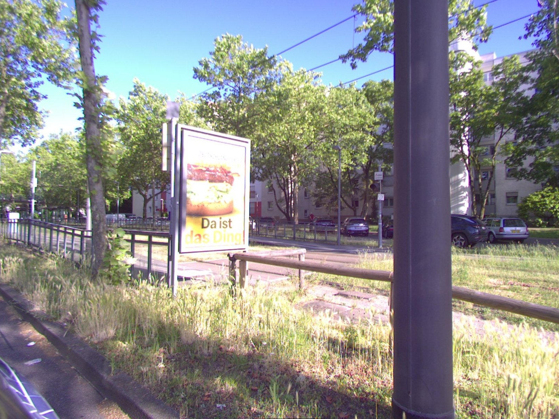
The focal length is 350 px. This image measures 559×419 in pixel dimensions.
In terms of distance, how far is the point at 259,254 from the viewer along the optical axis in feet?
16.9

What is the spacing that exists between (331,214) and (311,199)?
4177mm

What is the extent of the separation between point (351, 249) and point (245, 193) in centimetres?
920

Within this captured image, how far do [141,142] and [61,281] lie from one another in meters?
23.8

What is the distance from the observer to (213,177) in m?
5.77

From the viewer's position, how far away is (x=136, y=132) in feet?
105

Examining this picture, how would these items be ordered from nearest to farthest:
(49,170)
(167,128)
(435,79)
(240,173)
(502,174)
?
(435,79)
(240,173)
(167,128)
(502,174)
(49,170)

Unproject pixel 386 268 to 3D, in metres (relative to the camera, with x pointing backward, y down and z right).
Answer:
(-8.59, 1.43, 2.67)

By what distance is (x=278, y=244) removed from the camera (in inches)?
628

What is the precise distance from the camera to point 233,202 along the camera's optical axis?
6059 mm

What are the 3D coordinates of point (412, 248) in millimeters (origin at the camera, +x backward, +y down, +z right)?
(-14064, 1559, 5456)

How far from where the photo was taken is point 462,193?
36.3 meters

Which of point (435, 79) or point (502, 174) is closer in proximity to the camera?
point (435, 79)

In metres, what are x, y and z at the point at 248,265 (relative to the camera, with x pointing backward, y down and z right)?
(-9.83, 1.52, -0.86)

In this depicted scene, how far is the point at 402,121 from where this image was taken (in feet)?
6.56

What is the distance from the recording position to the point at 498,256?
987 centimetres

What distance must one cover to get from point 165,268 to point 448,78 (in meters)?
8.50

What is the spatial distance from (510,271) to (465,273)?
1.73 m

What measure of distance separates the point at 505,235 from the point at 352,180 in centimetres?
3119

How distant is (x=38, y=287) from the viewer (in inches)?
259

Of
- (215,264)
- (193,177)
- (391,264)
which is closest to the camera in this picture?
(193,177)

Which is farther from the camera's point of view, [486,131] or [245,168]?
[486,131]
